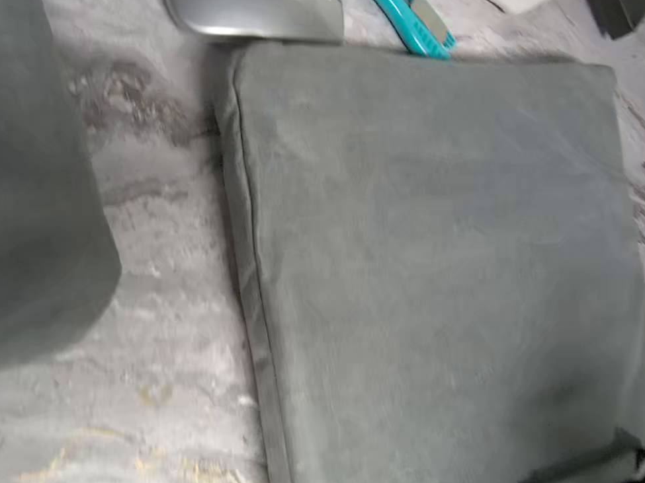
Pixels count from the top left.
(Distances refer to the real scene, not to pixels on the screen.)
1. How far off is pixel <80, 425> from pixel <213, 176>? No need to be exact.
13 centimetres
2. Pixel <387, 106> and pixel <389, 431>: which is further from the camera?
pixel <387, 106>
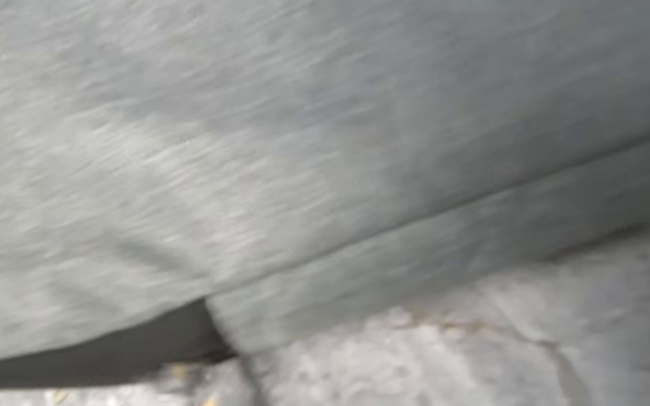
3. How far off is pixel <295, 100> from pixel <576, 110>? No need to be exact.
5 centimetres
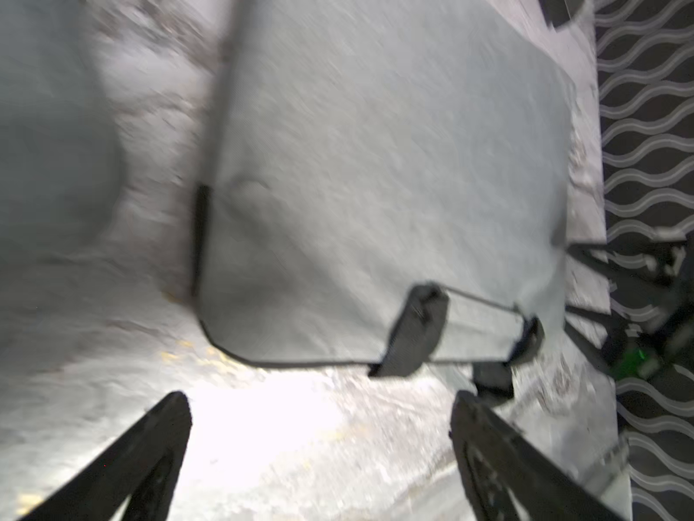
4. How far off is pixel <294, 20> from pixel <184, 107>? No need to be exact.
7 centimetres
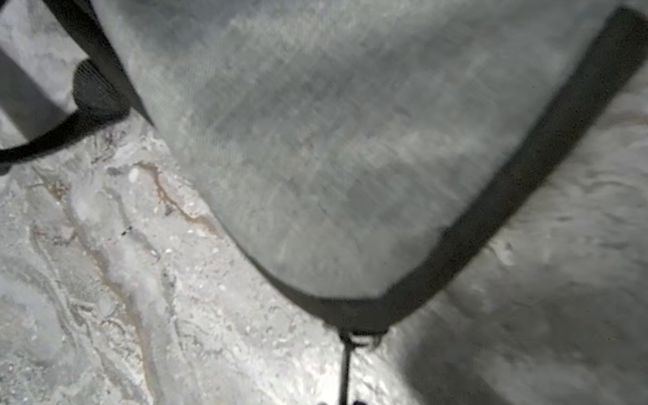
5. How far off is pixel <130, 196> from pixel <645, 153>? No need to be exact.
15 centimetres
